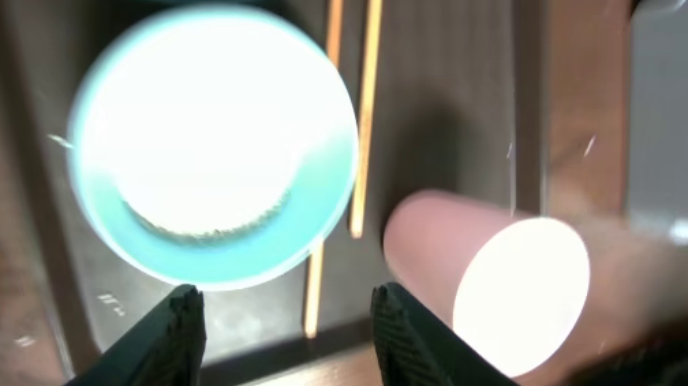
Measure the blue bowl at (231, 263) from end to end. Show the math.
Physical size ~ 12.2 cm
Opposite edges: (212, 6), (212, 289)
Size in the image = 289 - 6 = 283 px
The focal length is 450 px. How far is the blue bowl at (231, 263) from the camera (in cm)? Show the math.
Depth = focal length * physical size / size in the image = 450 * 12.2 / 283 = 19.4 cm
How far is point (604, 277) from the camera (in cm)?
34.6
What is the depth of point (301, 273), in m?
0.262
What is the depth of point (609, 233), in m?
0.338
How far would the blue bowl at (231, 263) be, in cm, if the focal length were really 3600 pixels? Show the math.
Depth = focal length * physical size / size in the image = 3600 * 12.2 / 283 = 155.2 cm
